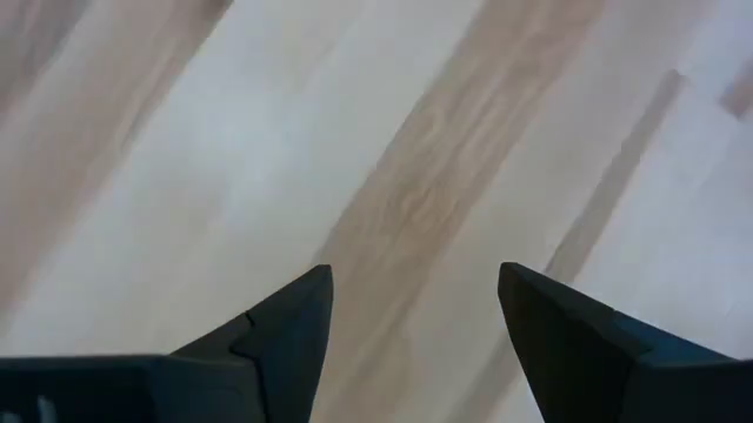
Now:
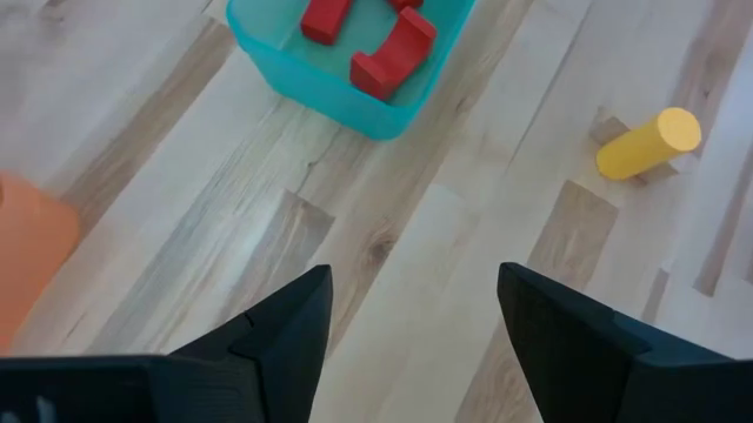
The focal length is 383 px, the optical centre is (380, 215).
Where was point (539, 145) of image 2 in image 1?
out of view
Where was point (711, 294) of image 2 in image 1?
[739, 114]
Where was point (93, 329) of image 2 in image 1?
out of view
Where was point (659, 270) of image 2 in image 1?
[668, 74]
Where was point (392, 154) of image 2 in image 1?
out of view
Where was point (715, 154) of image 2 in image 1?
out of view
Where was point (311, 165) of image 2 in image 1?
out of view
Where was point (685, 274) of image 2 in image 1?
[710, 82]
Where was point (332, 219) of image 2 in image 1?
out of view
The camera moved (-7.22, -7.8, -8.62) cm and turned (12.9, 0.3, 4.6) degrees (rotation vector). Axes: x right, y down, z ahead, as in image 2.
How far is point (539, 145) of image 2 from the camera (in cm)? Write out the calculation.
Match in image 1: out of view, so can't triangulate
Estimated depth ≈ 29.0 cm
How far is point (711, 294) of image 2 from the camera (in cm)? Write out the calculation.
Match in image 1: (739, 114)
Lens distortion: small
Corrected for the turn = (739, 114) rotated by (-12.9, -0.3, -4.6) degrees = (716, 176)
Disparity in y = 176 - 294 = -118 px
Pixels from centre = 176 - 215 = -39 px
Depth = (focal length × move down - pixels from centre × move ahead) / disparity = (383 × (-7.8) - (-39) × (-8.62)) / (-118) = (-2987.4 - 336.18) / (-118) = -3323.58 / (-118) = 28.2 cm
